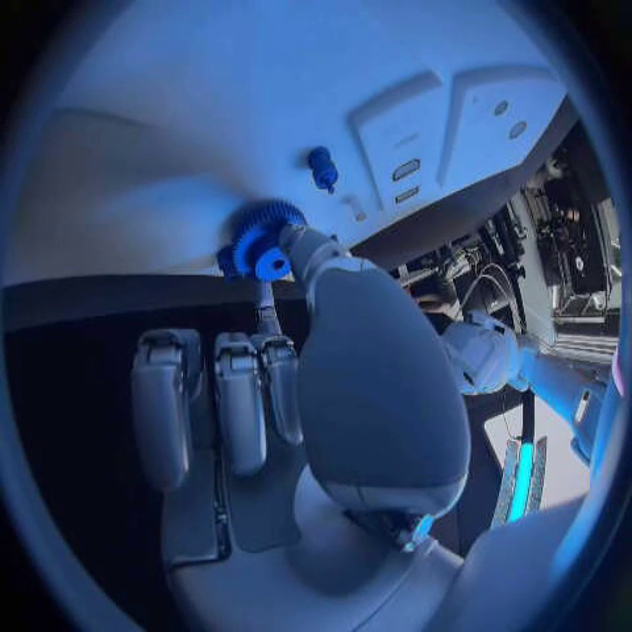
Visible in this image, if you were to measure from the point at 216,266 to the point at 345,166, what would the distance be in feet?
0.45

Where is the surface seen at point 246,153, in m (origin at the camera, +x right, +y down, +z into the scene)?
(-0.032, -0.064, 0.070)

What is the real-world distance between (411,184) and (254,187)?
0.423ft

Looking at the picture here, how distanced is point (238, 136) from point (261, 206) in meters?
0.05

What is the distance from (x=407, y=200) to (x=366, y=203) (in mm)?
48

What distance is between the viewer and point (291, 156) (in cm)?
8.2

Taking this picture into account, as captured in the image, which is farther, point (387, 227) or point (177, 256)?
point (387, 227)

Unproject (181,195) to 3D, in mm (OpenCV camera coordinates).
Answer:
(-70, -52, 72)

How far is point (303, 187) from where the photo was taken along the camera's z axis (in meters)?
0.11

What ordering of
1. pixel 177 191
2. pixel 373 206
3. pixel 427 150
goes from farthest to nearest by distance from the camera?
1. pixel 373 206
2. pixel 427 150
3. pixel 177 191

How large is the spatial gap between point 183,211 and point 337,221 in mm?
135

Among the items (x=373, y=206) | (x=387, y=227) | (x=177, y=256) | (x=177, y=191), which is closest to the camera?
(x=177, y=191)

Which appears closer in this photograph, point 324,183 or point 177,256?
point 324,183

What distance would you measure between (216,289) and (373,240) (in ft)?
0.76

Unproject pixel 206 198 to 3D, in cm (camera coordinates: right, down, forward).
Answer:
(-6.0, -5.4, 8.3)

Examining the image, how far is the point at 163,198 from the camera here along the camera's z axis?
0.07 metres

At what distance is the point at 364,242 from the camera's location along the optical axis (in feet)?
0.81

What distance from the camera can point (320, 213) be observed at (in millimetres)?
144

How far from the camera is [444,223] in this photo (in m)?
0.27

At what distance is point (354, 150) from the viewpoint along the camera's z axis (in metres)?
0.09

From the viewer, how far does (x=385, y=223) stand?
20.0 cm

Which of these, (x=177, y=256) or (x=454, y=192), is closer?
(x=177, y=256)

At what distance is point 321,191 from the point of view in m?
0.12
